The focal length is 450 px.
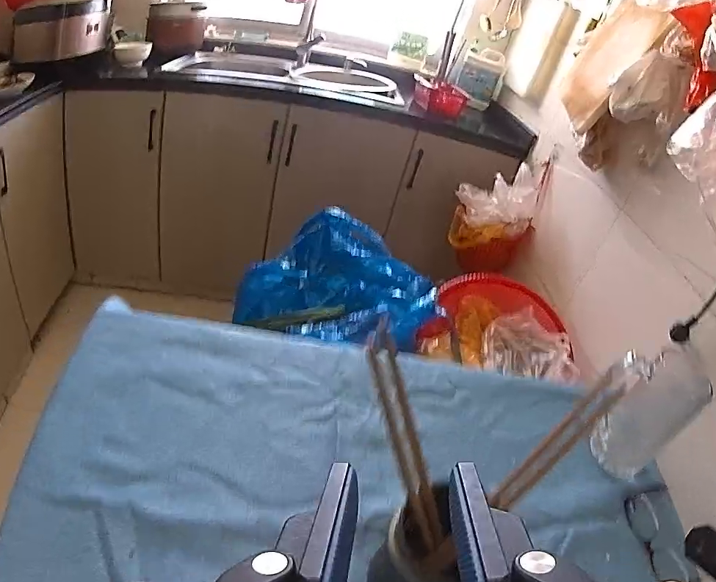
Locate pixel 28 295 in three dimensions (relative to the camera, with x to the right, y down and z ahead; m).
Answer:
(-1.031, -0.031, 1.136)

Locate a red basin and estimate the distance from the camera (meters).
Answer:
(504, 317), 0.909 meters

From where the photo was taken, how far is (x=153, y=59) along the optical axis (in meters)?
1.27

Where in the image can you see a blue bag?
[335, 281]

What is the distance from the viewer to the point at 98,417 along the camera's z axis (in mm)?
354

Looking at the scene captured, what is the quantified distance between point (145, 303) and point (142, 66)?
80.9 cm

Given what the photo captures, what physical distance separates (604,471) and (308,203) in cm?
112.8

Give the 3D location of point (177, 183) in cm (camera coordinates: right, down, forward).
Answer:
(-56.0, -34.6, 130.0)

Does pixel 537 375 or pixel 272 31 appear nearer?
pixel 537 375

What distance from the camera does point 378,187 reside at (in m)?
1.34

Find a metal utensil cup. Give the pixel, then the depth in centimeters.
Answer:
(408, 570), 23.8 centimeters

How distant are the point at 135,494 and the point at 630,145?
1.01m

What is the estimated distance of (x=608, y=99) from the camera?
0.75 meters

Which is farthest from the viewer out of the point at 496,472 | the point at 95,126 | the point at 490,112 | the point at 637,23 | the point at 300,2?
the point at 490,112

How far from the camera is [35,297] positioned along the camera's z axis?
118.5cm

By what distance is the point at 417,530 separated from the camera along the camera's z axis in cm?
25.2

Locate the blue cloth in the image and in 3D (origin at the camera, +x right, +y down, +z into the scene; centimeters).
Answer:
(175, 444), at (-16.4, 12.8, 35.7)

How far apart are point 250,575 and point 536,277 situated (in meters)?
1.16

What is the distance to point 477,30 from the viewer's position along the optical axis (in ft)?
4.71

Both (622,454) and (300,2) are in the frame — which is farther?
(300,2)

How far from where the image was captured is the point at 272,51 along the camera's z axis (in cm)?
152.9
